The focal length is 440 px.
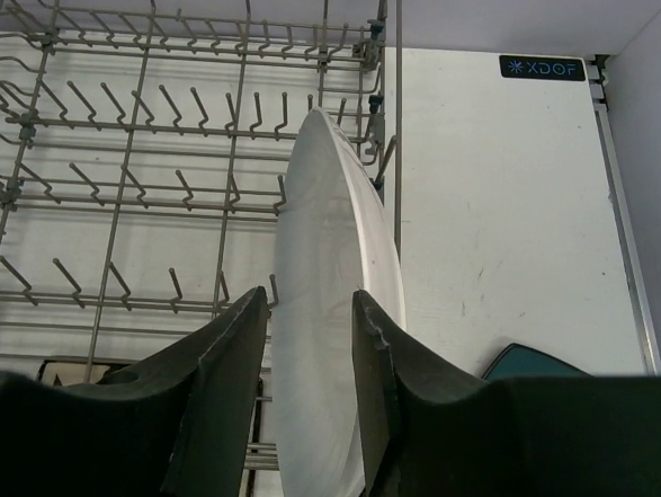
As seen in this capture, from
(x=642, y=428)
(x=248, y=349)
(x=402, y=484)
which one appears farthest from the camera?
(x=248, y=349)

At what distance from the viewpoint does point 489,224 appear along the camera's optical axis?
0.495 meters

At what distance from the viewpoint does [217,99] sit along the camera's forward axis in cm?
51.0

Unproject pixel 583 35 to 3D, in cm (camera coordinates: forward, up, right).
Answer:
(54.6, 26.5, 31.5)

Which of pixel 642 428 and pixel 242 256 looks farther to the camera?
pixel 242 256

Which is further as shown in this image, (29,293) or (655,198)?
(655,198)

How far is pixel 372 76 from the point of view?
52.8 centimetres

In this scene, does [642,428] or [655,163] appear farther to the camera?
[655,163]

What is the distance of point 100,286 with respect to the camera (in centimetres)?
43.3

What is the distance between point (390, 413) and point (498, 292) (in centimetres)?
44.0

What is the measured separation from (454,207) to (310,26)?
271 mm

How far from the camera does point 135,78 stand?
0.512 metres

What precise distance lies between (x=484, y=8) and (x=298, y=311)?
422mm

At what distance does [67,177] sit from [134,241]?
0.355ft

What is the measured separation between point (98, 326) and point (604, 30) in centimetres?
66.7

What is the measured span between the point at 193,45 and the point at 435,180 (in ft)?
1.086

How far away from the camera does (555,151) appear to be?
0.527 meters

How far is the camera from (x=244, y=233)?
0.468m

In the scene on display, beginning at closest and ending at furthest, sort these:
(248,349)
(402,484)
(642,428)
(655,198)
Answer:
1. (642,428)
2. (402,484)
3. (248,349)
4. (655,198)

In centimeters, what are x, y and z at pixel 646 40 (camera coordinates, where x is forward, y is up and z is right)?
(52.7, 25.0, 37.9)

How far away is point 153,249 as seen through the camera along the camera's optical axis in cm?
45.8

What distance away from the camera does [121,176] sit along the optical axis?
0.470 metres

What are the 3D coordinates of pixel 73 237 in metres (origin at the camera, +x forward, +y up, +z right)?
(0.458, 0.012, -0.270)
